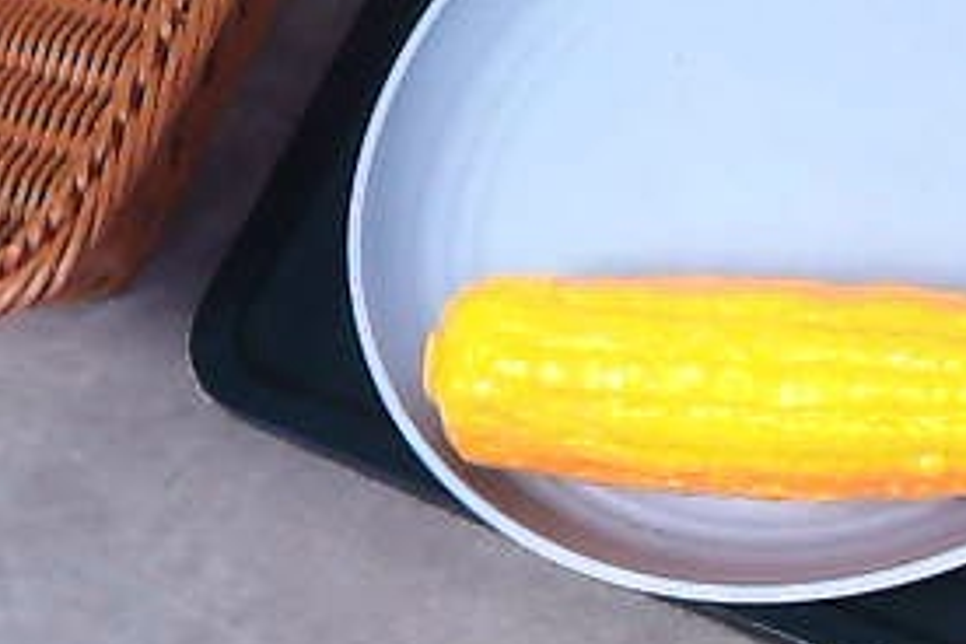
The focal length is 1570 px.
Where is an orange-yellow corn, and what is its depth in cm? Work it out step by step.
Pixel: (677, 383)
Edge pixels: (774, 495), (785, 281)
Size in pixels = √((785 - 774)² + (495 - 281)²) = 214 px
Physical size ≈ 4.2 cm
Depth = focal length · physical size / size in pixels = 1570 · 4.2 / 214 = 30.8 cm
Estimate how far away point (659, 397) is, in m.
0.31
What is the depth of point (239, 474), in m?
0.40
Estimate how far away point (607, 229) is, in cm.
37.1
